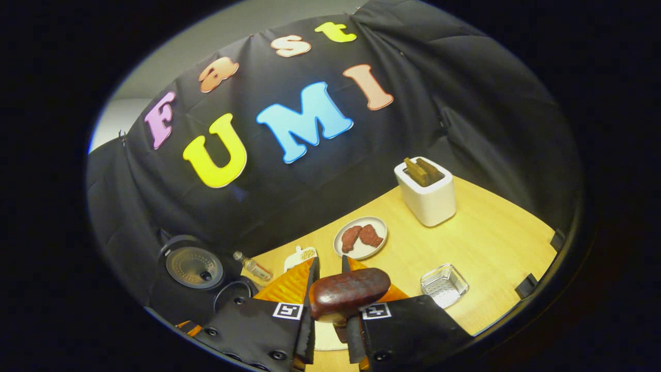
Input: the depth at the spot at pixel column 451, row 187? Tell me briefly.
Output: Estimated at 357 mm.
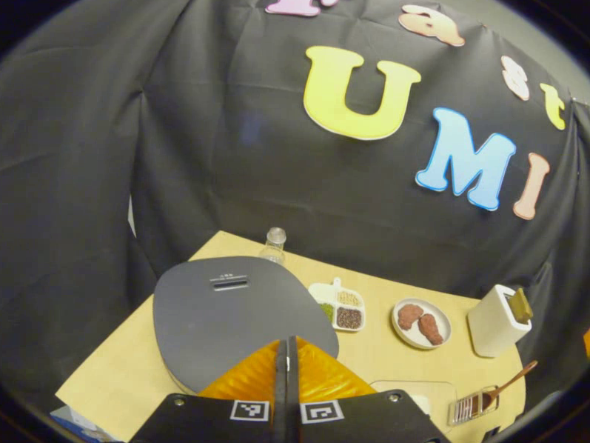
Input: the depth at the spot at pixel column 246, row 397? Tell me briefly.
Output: Estimated at 78 mm.
